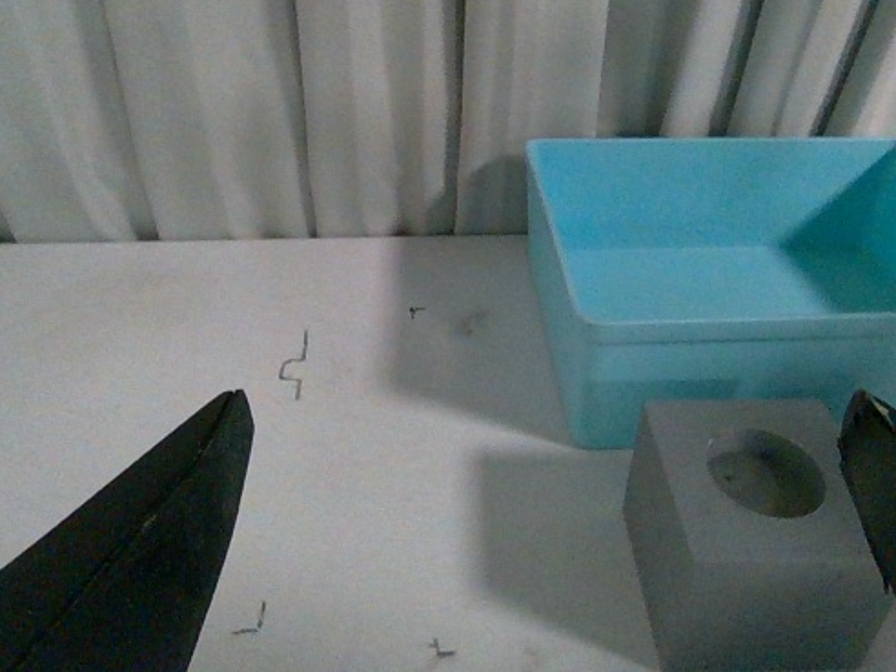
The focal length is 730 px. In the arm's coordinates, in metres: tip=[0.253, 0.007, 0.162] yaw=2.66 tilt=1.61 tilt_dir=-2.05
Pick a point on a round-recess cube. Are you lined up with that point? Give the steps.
Round-recess cube: at (760, 556)
Going straight down, the gripper lands: below the image
Gap right in the image ≈ 0.109 m
Gap up in the image ≈ 0.109 m
Image right, in the arm's axes = (cos(yaw), sin(yaw)) = (cos(2.66), sin(2.66)) = (-0.886, 0.463)
Image up, in the arm's axes = (-sin(yaw), cos(yaw)) = (-0.463, -0.886)
Move = gap right × image right + gap up × image up = 0.109 × (-0.886, 0.463) + 0.109 × (-0.463, -0.886) = (-0.147, -0.046) m
New position = tip + move = (0.253, 0.007) + (-0.147, -0.046) = (0.106, -0.039) m
Length of the move = √((-0.147)² + (-0.046)²) = 0.154 m
Lined up (within 0.02 m)? 0.154 ≥ 0.02, so no
